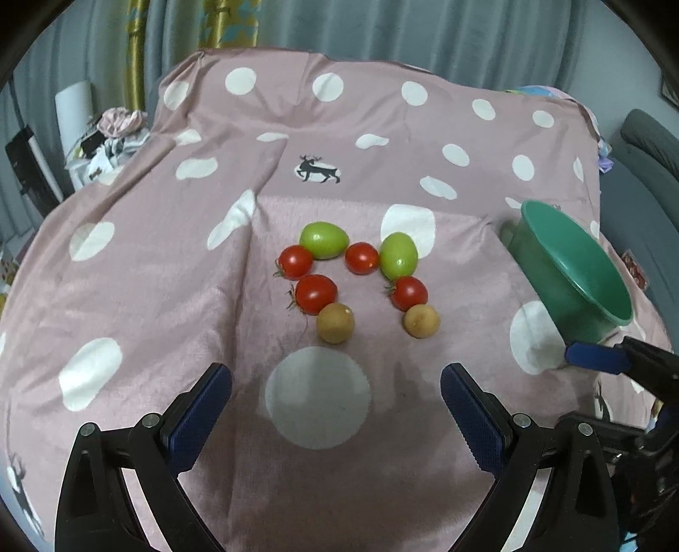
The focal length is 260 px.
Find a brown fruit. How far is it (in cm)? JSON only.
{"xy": [335, 323], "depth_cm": 17.2}
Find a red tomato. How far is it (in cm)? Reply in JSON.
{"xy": [296, 261], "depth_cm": 20.5}
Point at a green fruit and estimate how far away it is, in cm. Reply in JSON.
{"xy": [324, 239], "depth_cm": 22.0}
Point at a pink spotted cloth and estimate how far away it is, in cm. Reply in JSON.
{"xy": [170, 263], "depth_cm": 20.5}
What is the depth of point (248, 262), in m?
0.21
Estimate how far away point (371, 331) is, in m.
0.19
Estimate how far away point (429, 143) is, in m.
0.49
